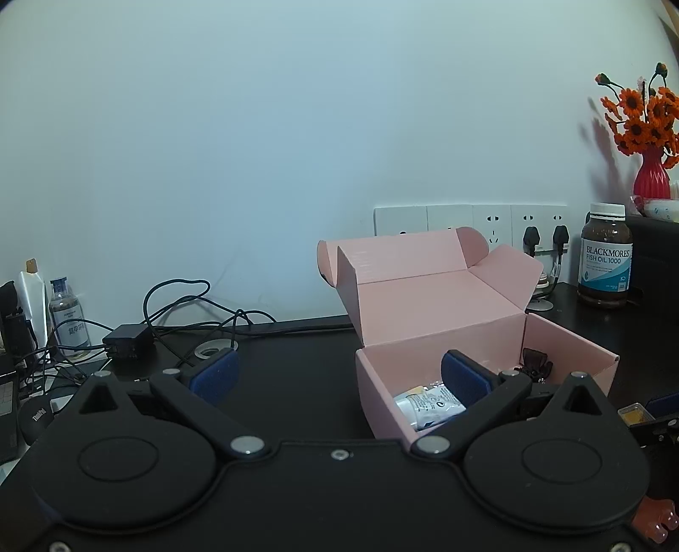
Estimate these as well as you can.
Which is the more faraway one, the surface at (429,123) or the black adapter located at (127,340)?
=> surface at (429,123)
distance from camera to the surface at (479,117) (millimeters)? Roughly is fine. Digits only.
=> 475
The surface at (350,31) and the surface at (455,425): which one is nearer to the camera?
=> surface at (455,425)
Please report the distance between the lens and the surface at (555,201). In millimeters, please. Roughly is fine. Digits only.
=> 522
